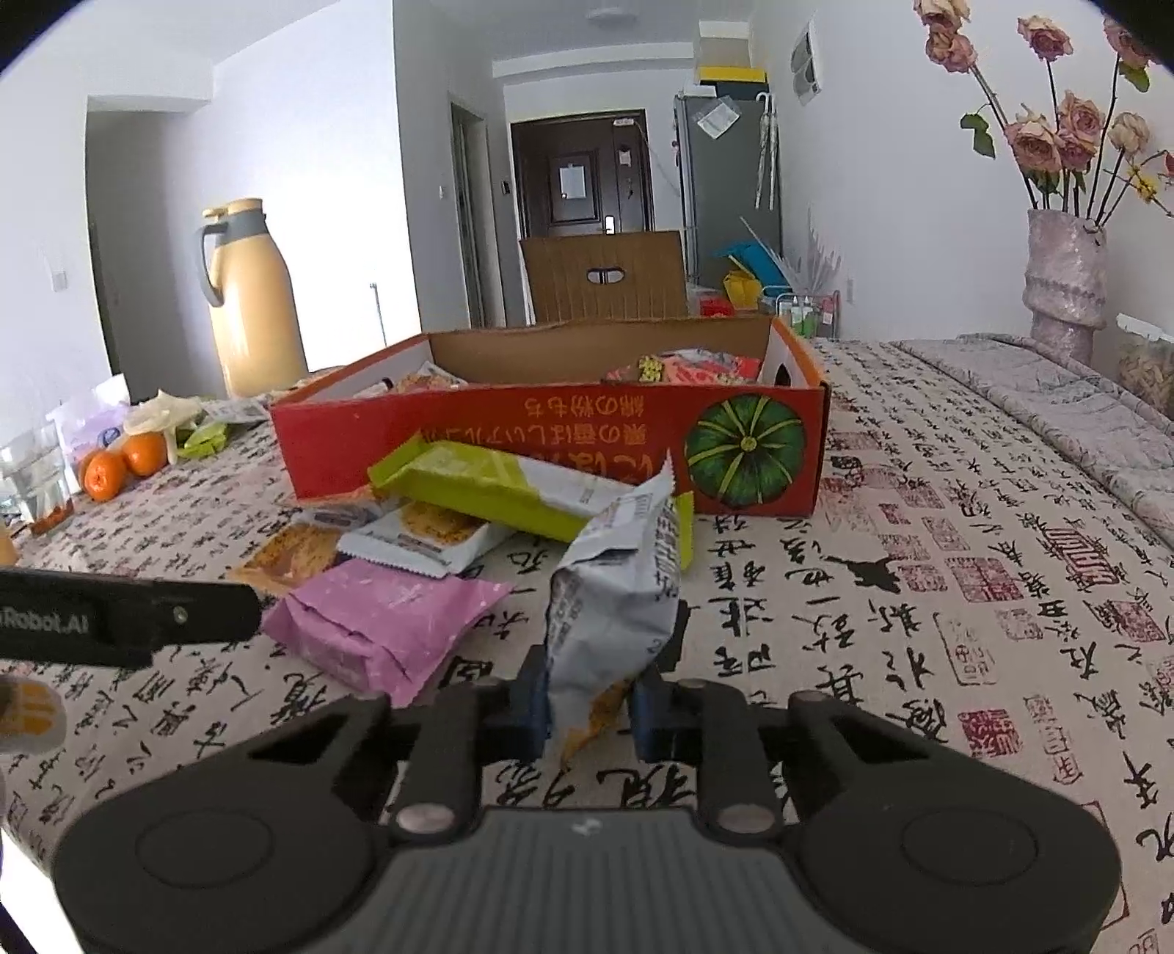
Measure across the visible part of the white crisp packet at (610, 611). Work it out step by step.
Physical size ~ 2.8 cm
Edges: (549, 605), (676, 618)
Size in the image = sqrt((676 - 549)**2 + (618 - 605)**2) = 128 px
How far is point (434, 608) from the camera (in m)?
0.193
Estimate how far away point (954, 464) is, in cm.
30.8
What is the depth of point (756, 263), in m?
2.397
